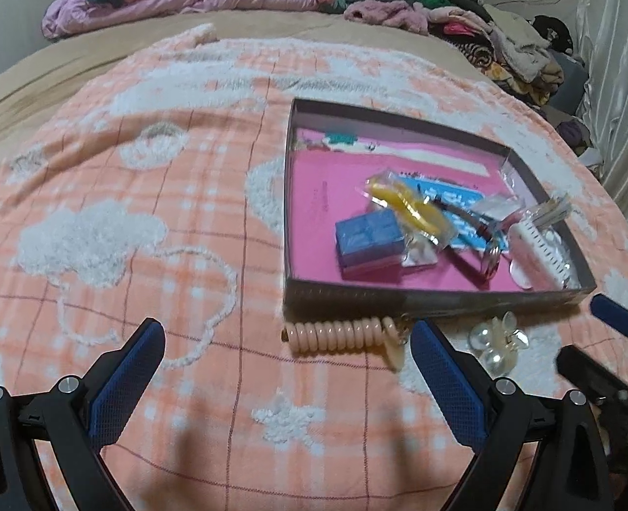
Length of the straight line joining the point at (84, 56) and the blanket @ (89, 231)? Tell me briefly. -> They're about 794 millimeters apart.
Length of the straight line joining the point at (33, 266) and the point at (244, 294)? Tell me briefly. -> They're about 173 millimeters apart.
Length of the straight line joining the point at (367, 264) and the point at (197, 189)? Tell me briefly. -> They're about 152 millimeters apart.
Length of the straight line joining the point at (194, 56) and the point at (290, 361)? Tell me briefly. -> They're about 555 millimeters apart.
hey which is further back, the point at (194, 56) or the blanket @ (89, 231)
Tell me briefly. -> The point at (194, 56).
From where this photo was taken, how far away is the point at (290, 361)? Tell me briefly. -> I'd say 168 millimeters.
